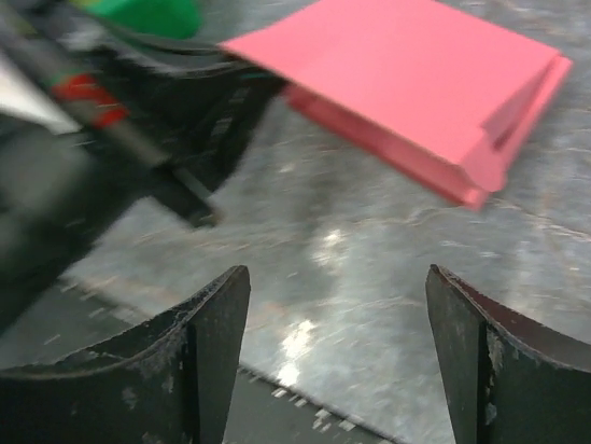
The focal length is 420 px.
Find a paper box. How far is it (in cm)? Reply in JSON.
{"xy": [420, 95], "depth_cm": 17.2}
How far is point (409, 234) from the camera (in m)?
0.240
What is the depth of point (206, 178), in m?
0.192
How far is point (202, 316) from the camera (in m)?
0.101
